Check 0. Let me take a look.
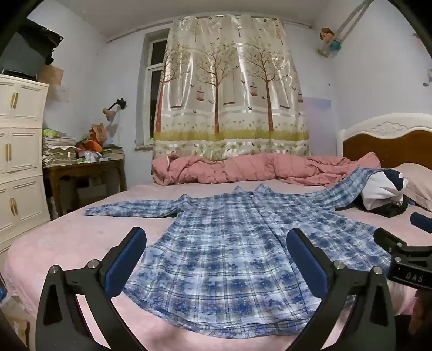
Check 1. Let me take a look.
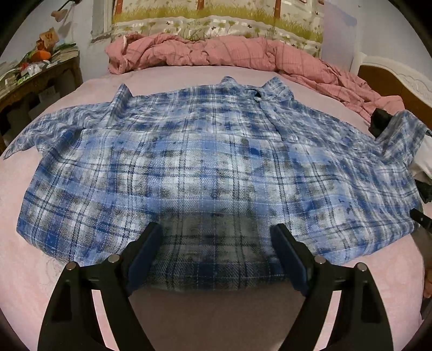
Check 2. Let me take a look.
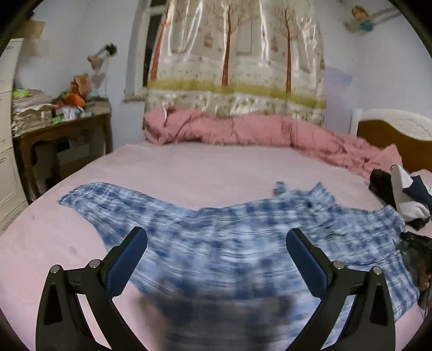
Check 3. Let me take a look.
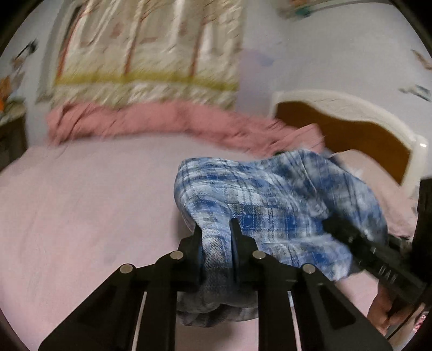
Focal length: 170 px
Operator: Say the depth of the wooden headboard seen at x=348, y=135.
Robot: 837mm
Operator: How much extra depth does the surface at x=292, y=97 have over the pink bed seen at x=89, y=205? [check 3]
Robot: 975mm
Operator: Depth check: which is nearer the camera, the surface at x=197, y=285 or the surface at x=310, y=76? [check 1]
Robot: the surface at x=197, y=285
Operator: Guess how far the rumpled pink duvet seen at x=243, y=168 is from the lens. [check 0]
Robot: 1258mm
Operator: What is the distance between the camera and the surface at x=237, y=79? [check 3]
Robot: 1265mm
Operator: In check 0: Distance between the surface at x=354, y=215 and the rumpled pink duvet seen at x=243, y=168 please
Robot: 898mm
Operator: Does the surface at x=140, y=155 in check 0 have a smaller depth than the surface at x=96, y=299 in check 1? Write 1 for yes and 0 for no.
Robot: 0
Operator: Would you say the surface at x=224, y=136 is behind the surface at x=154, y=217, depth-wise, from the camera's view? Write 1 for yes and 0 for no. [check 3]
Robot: 1
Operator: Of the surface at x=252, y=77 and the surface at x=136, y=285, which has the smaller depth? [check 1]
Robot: the surface at x=136, y=285
